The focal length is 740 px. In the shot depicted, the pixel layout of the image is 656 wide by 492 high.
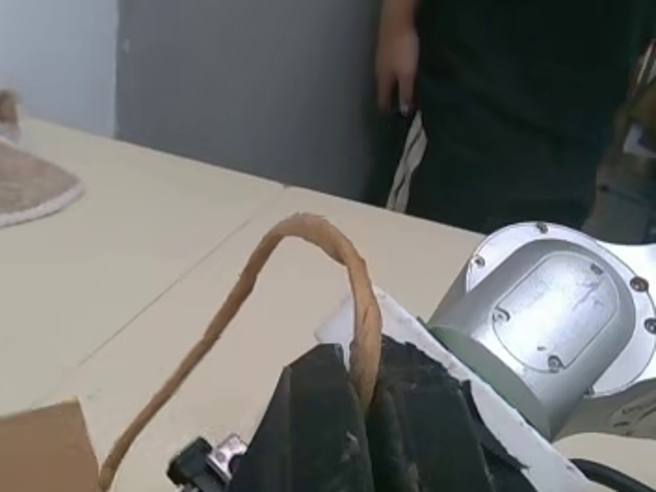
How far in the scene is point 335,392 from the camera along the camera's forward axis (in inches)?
2.91

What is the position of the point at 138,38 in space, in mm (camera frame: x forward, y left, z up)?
(1019, 259, 284)

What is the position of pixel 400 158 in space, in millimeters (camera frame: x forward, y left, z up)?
(1052, -101, 121)

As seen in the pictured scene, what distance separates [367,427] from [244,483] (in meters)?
0.01

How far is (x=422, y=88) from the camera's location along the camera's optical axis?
3.250 feet

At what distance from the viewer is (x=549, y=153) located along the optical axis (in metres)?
0.97

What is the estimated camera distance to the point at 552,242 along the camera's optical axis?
209mm

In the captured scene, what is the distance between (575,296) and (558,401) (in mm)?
29

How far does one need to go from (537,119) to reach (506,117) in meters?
0.04

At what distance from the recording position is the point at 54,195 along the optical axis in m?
0.61

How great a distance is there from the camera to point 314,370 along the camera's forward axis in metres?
0.08

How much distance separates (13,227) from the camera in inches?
22.50

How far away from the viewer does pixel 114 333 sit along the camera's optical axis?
46.3cm

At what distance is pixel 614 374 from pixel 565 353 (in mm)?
25

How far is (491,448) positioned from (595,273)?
0.476 ft

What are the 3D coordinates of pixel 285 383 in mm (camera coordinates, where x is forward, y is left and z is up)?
(77, 5, -15)

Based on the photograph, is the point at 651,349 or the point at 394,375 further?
the point at 651,349

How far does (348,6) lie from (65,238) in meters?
0.56

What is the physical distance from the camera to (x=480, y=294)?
0.20 metres
